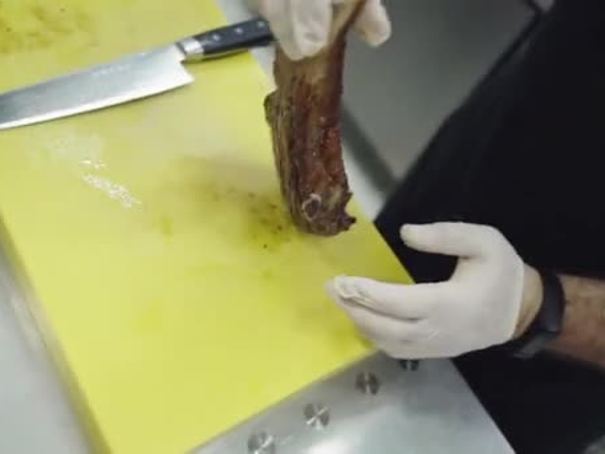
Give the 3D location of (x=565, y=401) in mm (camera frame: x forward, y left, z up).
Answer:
(955, -285, -189)

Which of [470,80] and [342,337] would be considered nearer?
[342,337]

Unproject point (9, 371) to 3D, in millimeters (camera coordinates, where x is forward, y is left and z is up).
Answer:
(787, 260, -128)

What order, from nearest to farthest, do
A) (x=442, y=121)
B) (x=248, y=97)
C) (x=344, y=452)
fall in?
(x=344, y=452)
(x=248, y=97)
(x=442, y=121)

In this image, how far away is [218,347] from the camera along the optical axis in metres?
0.76

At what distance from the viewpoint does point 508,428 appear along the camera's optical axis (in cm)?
99

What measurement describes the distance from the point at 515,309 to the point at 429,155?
1.14ft

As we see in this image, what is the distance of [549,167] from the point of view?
868 millimetres

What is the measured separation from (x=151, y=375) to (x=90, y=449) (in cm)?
9

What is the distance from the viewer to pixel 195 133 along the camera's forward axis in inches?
35.4

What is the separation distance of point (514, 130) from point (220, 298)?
35cm

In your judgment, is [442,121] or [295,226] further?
[442,121]

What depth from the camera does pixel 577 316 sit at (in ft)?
2.57

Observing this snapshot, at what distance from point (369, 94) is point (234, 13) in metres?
0.21

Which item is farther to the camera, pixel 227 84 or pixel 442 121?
pixel 442 121

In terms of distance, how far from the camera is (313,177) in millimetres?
794

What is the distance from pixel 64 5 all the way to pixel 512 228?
0.53m

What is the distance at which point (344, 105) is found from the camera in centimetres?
124

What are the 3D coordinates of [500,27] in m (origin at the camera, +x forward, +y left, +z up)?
(1.01, -0.23, 0.23)

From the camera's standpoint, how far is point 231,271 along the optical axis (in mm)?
805

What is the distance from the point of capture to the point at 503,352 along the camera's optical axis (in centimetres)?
91

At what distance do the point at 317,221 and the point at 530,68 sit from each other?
0.91 feet

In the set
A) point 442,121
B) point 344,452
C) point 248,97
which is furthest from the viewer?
point 442,121
